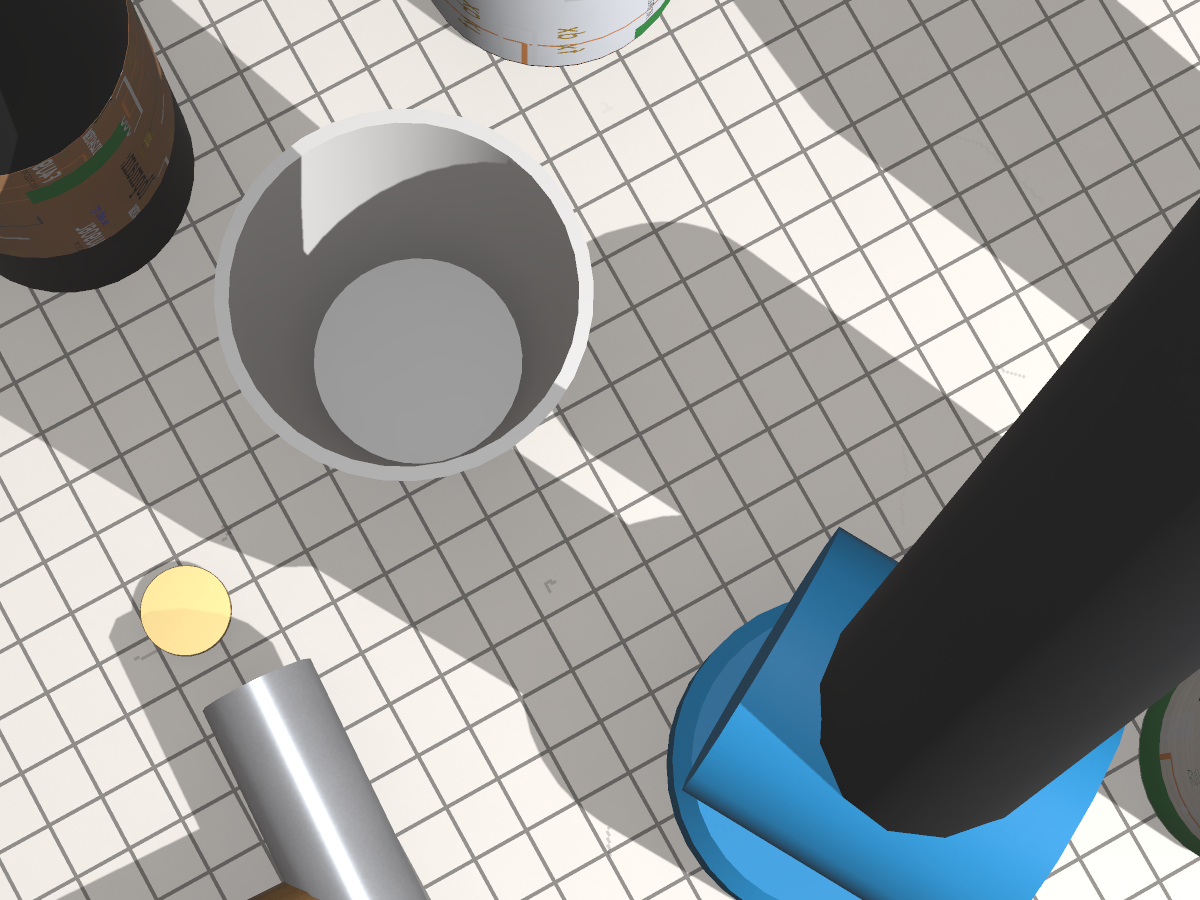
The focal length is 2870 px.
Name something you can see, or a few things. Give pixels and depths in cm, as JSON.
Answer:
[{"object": "coin", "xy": [185, 610], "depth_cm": 66.3}]

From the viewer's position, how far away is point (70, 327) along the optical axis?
2.212ft

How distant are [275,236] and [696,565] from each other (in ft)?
0.427

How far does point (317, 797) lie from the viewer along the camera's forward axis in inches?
24.96

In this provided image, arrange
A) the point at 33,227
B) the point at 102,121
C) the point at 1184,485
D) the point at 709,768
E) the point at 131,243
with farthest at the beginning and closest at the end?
1. the point at 131,243
2. the point at 33,227
3. the point at 102,121
4. the point at 709,768
5. the point at 1184,485

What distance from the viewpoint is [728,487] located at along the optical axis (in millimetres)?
673

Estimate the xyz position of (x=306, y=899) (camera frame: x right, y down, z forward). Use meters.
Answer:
(-0.065, 0.099, 0.634)

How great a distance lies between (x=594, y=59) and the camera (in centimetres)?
68.1

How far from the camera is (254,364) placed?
1.971 feet

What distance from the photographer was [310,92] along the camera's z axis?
68.4 cm

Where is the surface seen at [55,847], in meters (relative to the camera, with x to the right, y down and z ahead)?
(-0.125, 0.091, 0.657)

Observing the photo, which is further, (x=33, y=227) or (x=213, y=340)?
(x=213, y=340)

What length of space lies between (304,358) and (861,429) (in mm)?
131

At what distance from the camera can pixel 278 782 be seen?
2.083 ft

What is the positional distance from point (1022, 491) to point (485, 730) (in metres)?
0.296

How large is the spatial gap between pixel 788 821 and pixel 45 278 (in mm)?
242

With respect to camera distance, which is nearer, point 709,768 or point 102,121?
point 709,768

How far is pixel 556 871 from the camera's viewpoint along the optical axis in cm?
65.9
